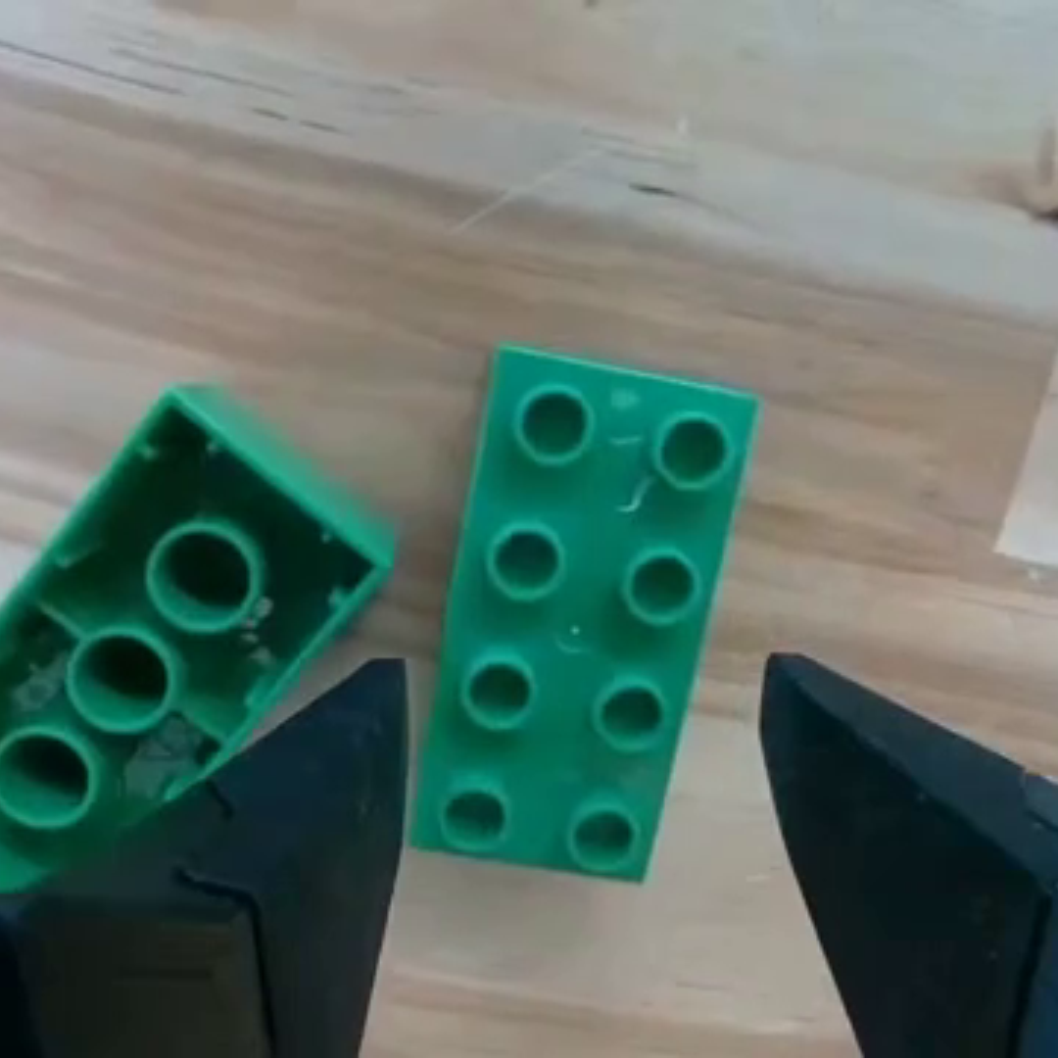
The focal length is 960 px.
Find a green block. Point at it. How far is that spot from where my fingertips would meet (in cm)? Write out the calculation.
Where the fingertips would meet: at (597, 694), depth ~ 10.9 cm
Green block: at (615, 445), depth ~ 11.2 cm
Forward = object depth - fingertip depth = 11.2 - 10.9 = 0.3 cm
Right of the fingertips ~ 0.2 cm
Down from the fingertips ~ -2.9 cm
Straight-line distance = sqrt(forward**2 + right**2 + down**2) = sqrt(0.3**2 + 0.2**2 + (-2.9)**2) = 2.9 cm
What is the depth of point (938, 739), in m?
0.082
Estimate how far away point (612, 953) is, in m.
0.148
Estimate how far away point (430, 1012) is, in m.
0.149
